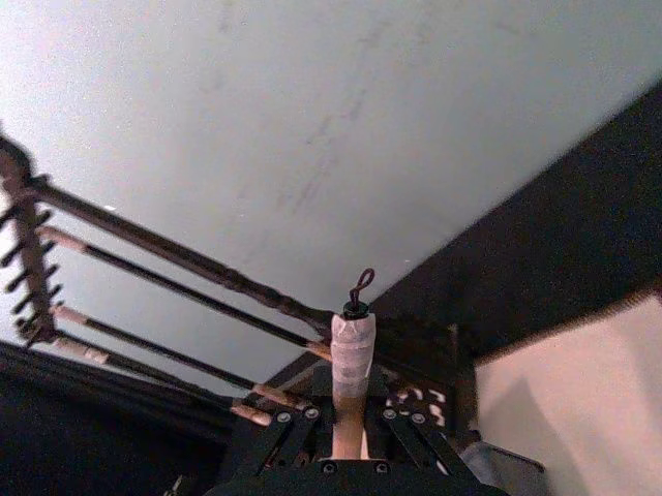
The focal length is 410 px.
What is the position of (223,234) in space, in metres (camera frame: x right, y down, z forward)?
(-0.132, -0.018, 0.513)

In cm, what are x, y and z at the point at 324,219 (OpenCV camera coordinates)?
(-0.5, -3.3, 46.0)

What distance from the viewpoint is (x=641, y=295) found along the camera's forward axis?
0.224 m

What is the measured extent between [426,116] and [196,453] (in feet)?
3.387

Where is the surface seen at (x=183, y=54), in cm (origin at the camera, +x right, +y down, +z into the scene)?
(-12.0, -16.1, 33.5)

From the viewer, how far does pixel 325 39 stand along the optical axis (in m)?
0.306

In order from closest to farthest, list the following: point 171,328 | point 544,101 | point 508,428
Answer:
1. point 508,428
2. point 544,101
3. point 171,328

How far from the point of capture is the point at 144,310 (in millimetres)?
733

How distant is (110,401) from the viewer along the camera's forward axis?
1000 millimetres

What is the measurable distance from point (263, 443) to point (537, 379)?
0.208 m

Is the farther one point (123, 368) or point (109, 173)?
point (109, 173)

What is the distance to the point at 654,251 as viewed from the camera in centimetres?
23.2

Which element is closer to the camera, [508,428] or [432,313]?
[508,428]

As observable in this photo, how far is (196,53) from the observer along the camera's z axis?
332mm

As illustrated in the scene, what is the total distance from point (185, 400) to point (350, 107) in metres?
0.973

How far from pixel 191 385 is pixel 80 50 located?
33.7 centimetres

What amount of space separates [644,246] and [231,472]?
0.855m

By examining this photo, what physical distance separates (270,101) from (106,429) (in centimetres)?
98.0

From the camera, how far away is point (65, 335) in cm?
40.4

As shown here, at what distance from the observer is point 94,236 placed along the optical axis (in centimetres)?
57.0

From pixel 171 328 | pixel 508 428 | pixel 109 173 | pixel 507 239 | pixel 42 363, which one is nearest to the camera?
pixel 508 428

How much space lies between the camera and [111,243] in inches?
22.74

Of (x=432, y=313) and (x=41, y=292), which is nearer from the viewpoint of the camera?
(x=41, y=292)
